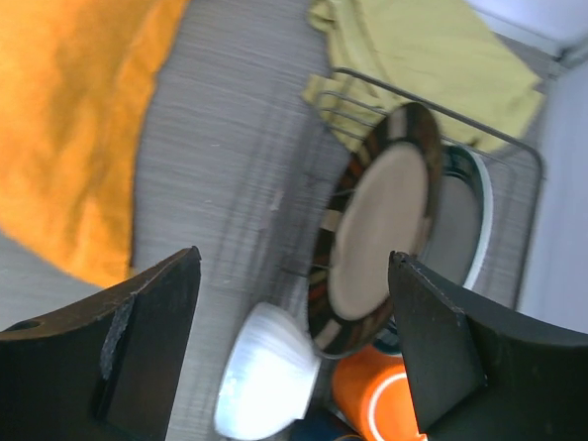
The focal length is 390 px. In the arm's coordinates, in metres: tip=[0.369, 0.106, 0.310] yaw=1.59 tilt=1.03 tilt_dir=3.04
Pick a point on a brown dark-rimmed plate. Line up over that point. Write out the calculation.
Brown dark-rimmed plate: at (339, 336)
Where the gripper would land: (243, 265)
Offset right in the image ~ 0.070 m
Offset up in the image ~ -0.056 m
Image right, in the arm's axes = (cos(yaw), sin(yaw)) = (cos(1.59), sin(1.59)) = (-0.019, 1.000)
Image up, in the arm's axes = (-sin(yaw), cos(yaw)) = (-1.000, -0.019)
Move = offset right * image right + offset up * image up = 0.070 * (-0.019, 1.000) + (-0.056) * (-1.000, -0.019) = (0.055, 0.071) m
Goal = tip + move = (0.369, 0.106) + (0.055, 0.071) = (0.424, 0.177) m
Distance to move = sqrt(0.055**2 + 0.071**2) = 0.090 m
Lined up to begin with (within 0.02 m)? 0.090 >= 0.02, so no
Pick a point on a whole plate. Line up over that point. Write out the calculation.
Whole plate: at (380, 212)
Where the gripper would land: (243, 265)
Offset right in the image ~ 0.109 m
Offset up in the image ~ 0.046 m
Image right, in the arm's axes = (cos(yaw), sin(yaw)) = (cos(1.59), sin(1.59)) = (-0.019, 1.000)
Image up, in the arm's axes = (-sin(yaw), cos(yaw)) = (-1.000, -0.019)
Move = offset right * image right + offset up * image up = 0.109 * (-0.019, 1.000) + 0.046 * (-1.000, -0.019) = (-0.048, 0.108) m
Goal = tip + move = (0.369, 0.106) + (-0.048, 0.108) = (0.321, 0.214) m
Distance to move = sqrt((-0.048)**2 + 0.108**2) = 0.118 m
Lined up to begin with (within 0.02 m)? 0.118 >= 0.02, so no
